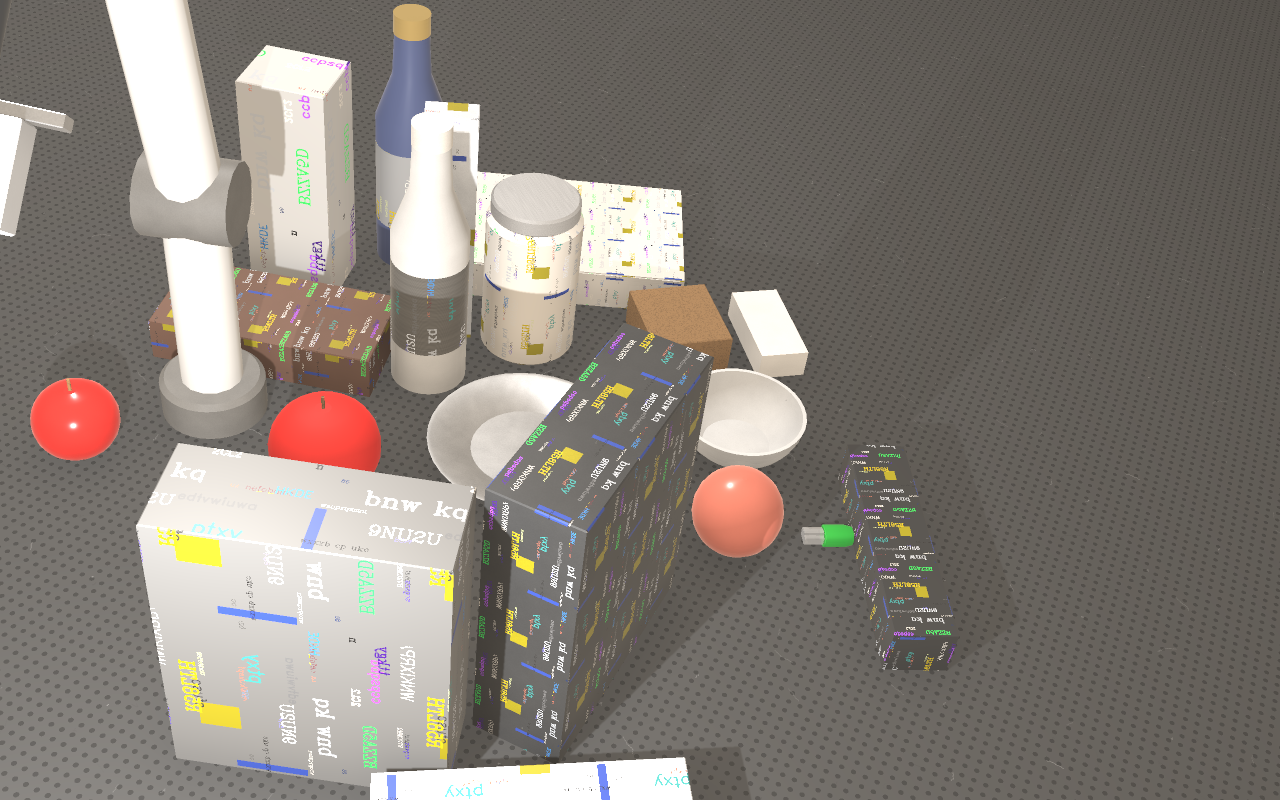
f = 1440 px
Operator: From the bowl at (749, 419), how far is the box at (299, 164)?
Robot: 411 mm
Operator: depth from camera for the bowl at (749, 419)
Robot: 1166 mm
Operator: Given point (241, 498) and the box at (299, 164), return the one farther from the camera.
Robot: The box at (299, 164)
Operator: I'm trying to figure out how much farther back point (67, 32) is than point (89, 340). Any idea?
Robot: 359 mm
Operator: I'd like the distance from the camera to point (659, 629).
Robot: 1000 mm
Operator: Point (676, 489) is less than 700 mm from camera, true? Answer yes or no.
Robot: No
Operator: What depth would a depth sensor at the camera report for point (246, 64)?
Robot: 1509 mm
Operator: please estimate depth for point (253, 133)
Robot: 1132 mm
